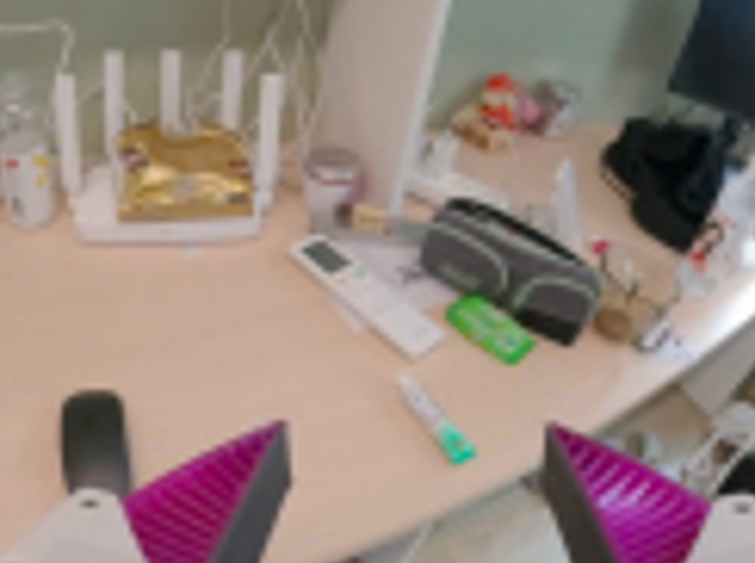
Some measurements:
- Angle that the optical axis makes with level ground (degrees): 40°
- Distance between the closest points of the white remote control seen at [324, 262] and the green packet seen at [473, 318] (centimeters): 3.0 centimetres
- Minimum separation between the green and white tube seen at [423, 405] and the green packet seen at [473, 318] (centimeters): 9.9 centimetres
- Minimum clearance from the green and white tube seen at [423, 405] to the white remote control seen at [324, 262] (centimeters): 3.6 centimetres
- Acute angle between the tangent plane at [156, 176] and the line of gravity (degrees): 39°
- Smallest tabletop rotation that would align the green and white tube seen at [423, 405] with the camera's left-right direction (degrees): 56°
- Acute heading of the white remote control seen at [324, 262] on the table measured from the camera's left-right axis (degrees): 44°
